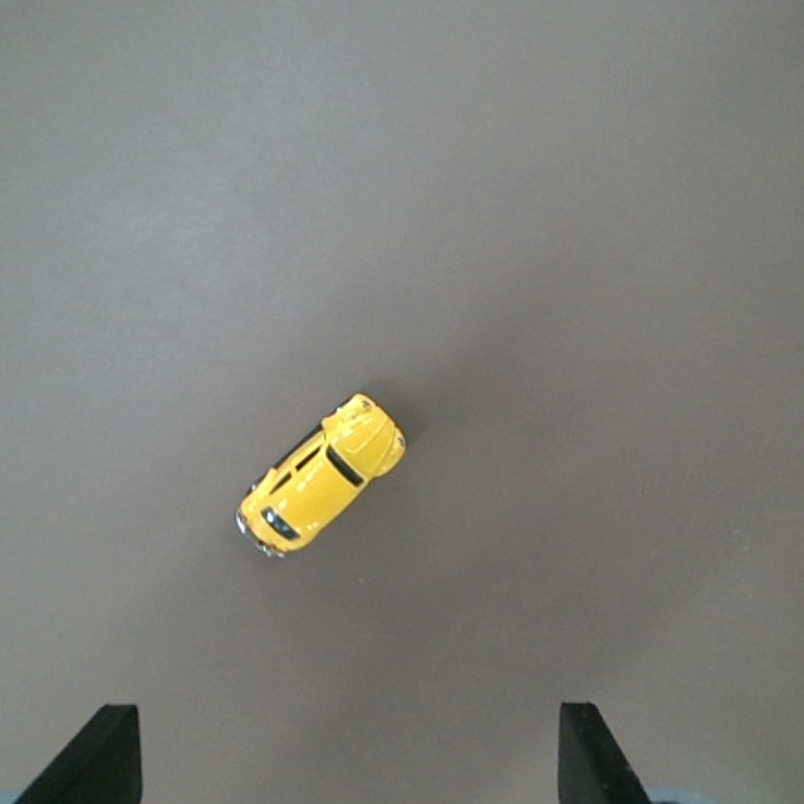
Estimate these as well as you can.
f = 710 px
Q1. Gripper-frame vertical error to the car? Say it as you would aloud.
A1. Four centimetres up

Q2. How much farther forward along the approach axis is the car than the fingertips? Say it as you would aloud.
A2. Twenty-five centimetres

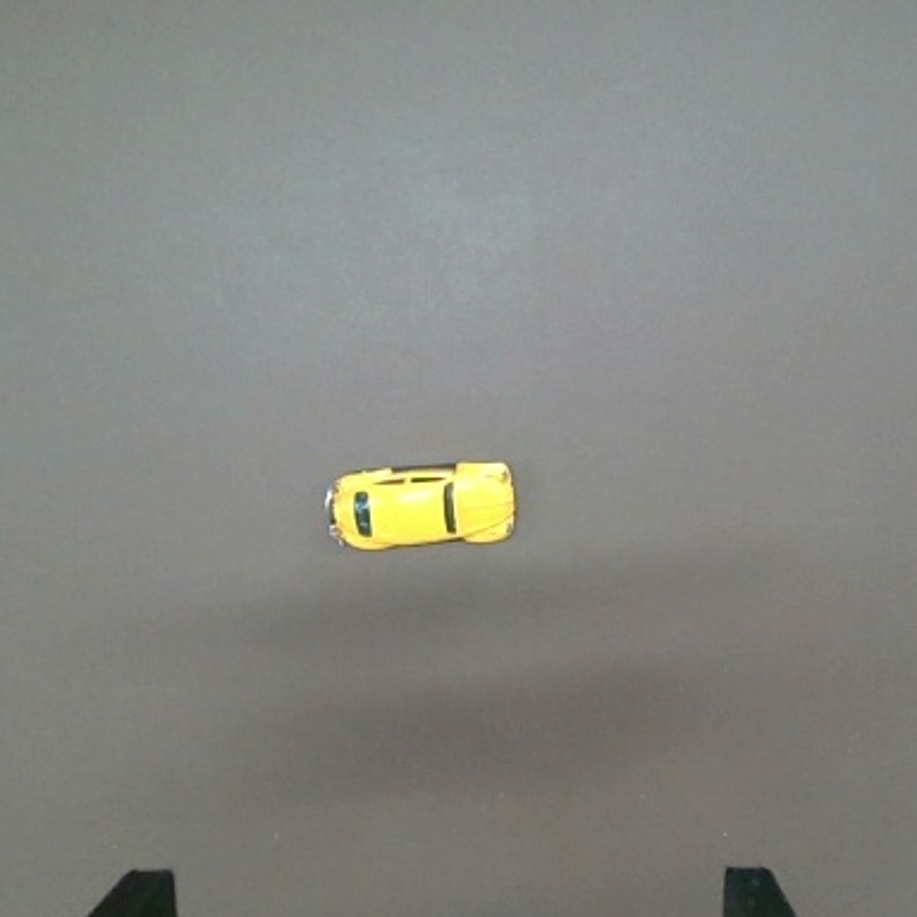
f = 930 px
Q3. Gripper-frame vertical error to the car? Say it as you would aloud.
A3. Four centimetres up

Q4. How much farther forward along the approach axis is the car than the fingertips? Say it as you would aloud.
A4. Thirty-seven centimetres

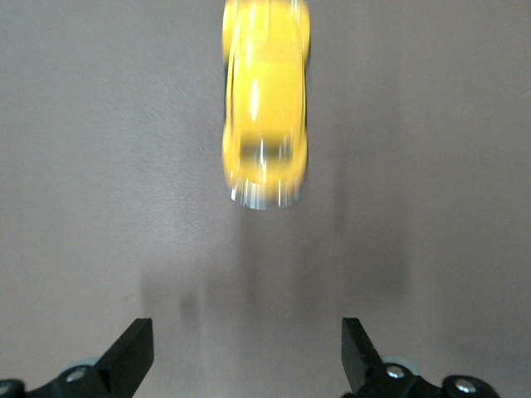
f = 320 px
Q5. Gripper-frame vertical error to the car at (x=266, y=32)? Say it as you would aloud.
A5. Fifteen centimetres up

